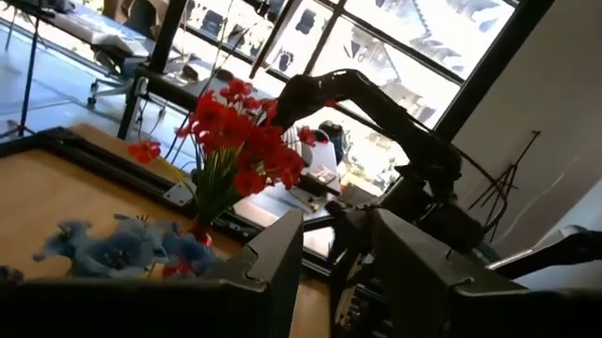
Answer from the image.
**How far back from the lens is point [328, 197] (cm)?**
109.8

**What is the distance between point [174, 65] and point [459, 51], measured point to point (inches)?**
121.6

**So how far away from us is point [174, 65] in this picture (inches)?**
42.5

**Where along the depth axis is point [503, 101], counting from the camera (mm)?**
2961

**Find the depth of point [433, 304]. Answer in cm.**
6.1

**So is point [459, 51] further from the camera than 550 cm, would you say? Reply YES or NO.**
NO

